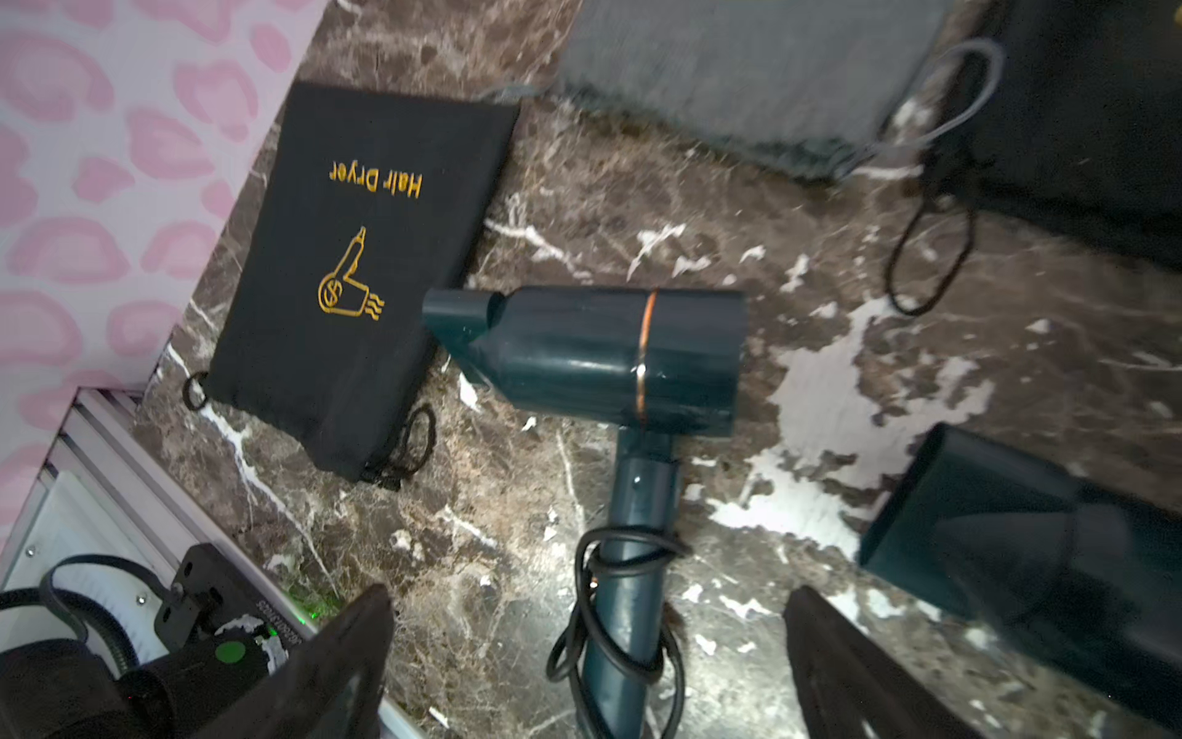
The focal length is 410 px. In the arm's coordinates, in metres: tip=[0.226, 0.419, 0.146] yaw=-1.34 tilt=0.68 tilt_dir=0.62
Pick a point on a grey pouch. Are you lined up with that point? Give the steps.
Grey pouch: at (782, 80)
Spot straight below the gripper: (652, 526)
Offset right in the image ≈ 0.071 m
Offset up in the image ≈ 0.220 m
Image right, in the arm's axes = (cos(yaw), sin(yaw)) = (cos(-1.34), sin(-1.34)) = (0.229, -0.973)
Image up, in the arm's axes = (-sin(yaw), cos(yaw)) = (0.973, 0.229)
Move = offset right × image right + offset up × image up = 0.071 × (0.229, -0.973) + 0.220 × (0.973, 0.229) = (0.230, -0.019) m
Target = tip + move = (0.226, 0.419) + (0.230, -0.019) = (0.456, 0.400) m
Length of the move = √(0.230² + (-0.019)²) = 0.231 m
Lined up (within 0.02 m)? 0.231 ≥ 0.02, so no
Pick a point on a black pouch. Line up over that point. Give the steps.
Black pouch: at (388, 165)
Spot straight below the gripper: (652, 526)
Offset right in the image ≈ -0.195 m
Offset up in the image ≈ 0.220 m
Image right, in the arm's axes = (cos(yaw), sin(yaw)) = (cos(-1.34), sin(-1.34)) = (0.229, -0.973)
Image up, in the arm's axes = (-sin(yaw), cos(yaw)) = (0.973, 0.229)
Move = offset right × image right + offset up × image up = -0.195 × (0.229, -0.973) + 0.220 × (0.973, 0.229) = (0.169, 0.240) m
Target = tip + move = (0.226, 0.419) + (0.169, 0.240) = (0.395, 0.659) m
Length of the move = √(0.169² + 0.240²) = 0.294 m
Already lined up (within 0.02 m)? 0.294 ≥ 0.02, so no
